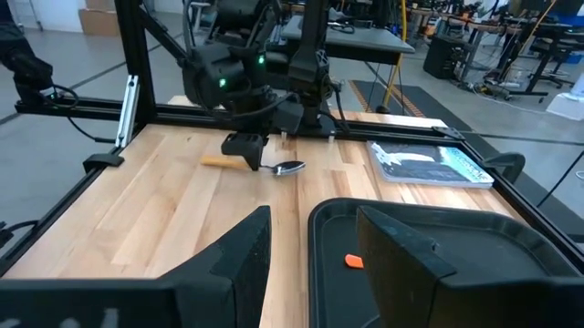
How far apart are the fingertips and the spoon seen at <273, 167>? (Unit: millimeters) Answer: 433 millimeters
